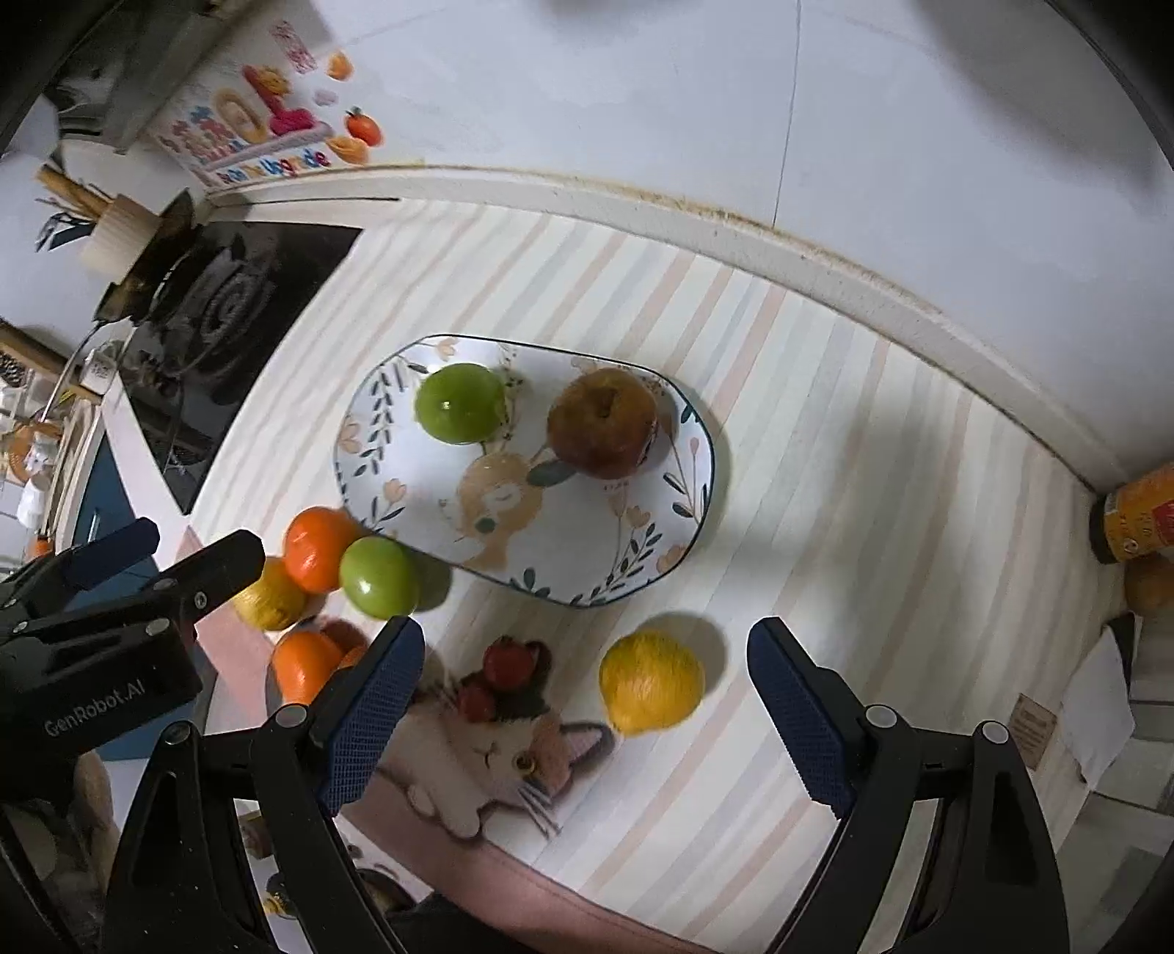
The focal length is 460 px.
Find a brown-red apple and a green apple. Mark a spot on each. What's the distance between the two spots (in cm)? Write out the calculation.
Brown-red apple: at (604, 420), depth ≈ 24.2 cm
Green apple: at (461, 402), depth ≈ 27.2 cm
Gap across the image ≈ 8.9 cm
Depth gap = 27.2 - 24.2 = 3.0 cm
Total distance = √(gap across the image² + depth gap²) = √(8.9² + 3.0²) = 9.4 cm
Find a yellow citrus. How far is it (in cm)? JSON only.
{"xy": [650, 683], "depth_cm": 21.4}
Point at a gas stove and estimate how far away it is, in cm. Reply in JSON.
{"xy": [213, 309], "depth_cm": 43.6}
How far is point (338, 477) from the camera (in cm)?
30.5
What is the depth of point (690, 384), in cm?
30.5
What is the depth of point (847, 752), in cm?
6.1
